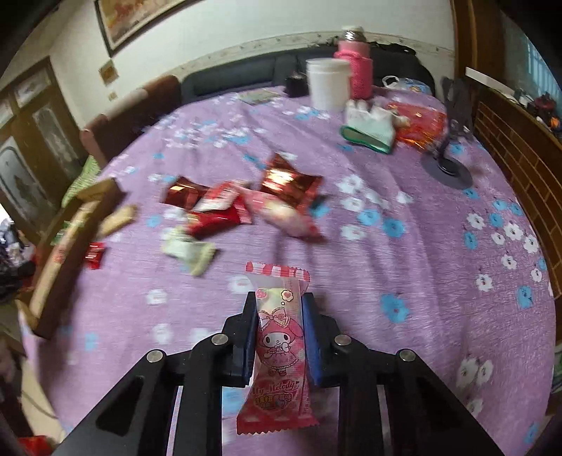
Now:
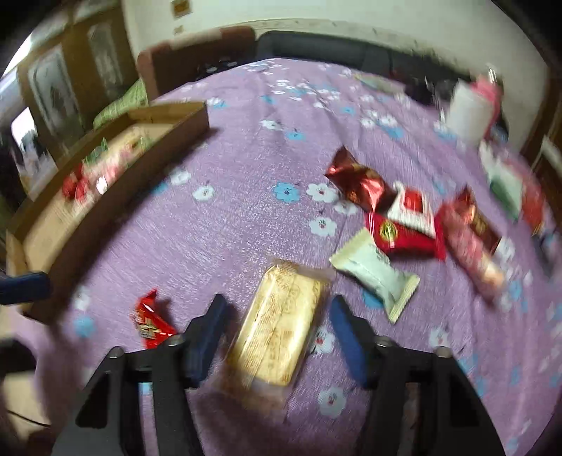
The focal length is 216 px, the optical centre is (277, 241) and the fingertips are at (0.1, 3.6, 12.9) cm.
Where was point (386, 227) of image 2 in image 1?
[192, 217]
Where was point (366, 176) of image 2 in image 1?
[185, 192]
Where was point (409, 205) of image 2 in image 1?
[212, 196]
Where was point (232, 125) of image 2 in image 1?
[136, 186]
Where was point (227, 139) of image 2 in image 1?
[132, 199]
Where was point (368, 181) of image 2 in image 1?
[188, 194]
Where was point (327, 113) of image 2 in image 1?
[193, 150]
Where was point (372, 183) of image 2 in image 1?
[189, 194]
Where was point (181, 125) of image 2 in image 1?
[103, 199]
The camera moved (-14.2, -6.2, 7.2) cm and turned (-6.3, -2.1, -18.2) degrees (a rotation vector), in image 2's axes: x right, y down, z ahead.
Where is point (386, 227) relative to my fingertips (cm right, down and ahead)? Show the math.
Match in image 1: (192, 217)
Lens distortion: too large to triangulate
Depth ≈ 13.8 cm
Right of the camera ≈ 7.6 cm
Down from the camera ≈ -1.0 cm
From the fingertips = (right, down, depth) − fingertips = (7.6, -1.0, 13.8) − (0.1, 3.6, 12.9) = (7.5, -4.6, 0.9) cm
Between the fingers? no
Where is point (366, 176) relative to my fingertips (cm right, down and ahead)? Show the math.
Match in image 1: (185, 192)
Lens distortion: too large to triangulate
Depth ≈ 15.6 cm
Right of the camera ≈ 7.0 cm
Down from the camera ≈ -5.1 cm
From the fingertips = (right, down, depth) − fingertips = (7.0, -5.1, 15.6) − (0.1, 3.6, 12.9) = (6.9, -8.7, 2.7) cm
Between the fingers? no
